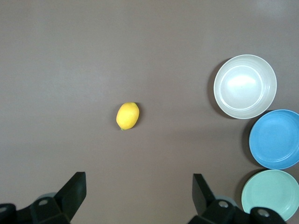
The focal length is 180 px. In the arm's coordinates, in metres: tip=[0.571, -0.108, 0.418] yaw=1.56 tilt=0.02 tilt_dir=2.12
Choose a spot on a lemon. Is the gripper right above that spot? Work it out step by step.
Lemon: pixel (127, 116)
Spot straight below the gripper: (145, 123)
Gap right in the image ≈ -0.051 m
Gap up in the image ≈ 0.029 m
Image right, in the arm's axes = (cos(yaw), sin(yaw)) = (cos(1.56), sin(1.56)) = (0.011, 1.000)
Image up, in the arm's axes = (-sin(yaw), cos(yaw)) = (-1.000, 0.011)
Move = gap right × image right + gap up × image up = -0.051 × (0.011, 1.000) + 0.029 × (-1.000, 0.011) = (-0.030, -0.051) m
New position = tip + move = (0.571, -0.108) + (-0.030, -0.051) = (0.541, -0.159) m
Length of the move = √((-0.030)² + (-0.051)²) = 0.059 m
Lined up (within 0.02 m)? 0.059 ≥ 0.02, so no
